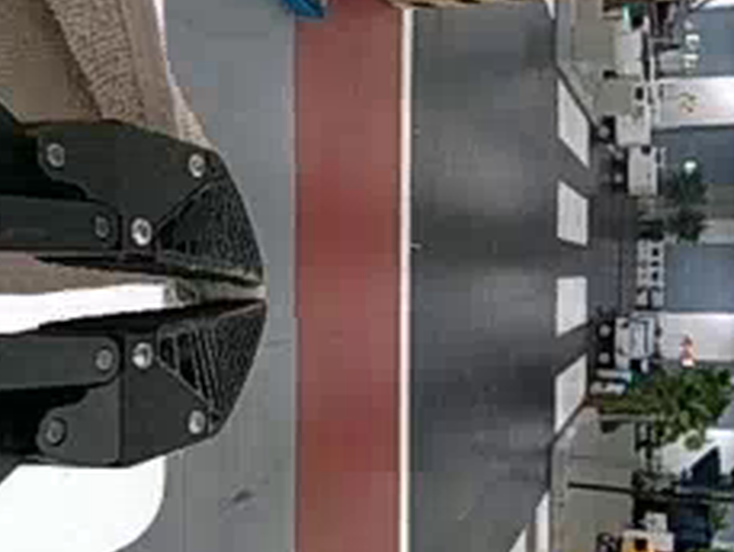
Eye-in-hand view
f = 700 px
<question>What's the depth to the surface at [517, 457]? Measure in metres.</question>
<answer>About 5.08 m</answer>
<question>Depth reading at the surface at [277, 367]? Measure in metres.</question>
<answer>About 2.20 m</answer>
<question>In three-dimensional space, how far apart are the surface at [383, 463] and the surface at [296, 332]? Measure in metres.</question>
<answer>About 0.92 m</answer>
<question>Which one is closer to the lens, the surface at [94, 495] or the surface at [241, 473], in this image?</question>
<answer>The surface at [94, 495]</answer>
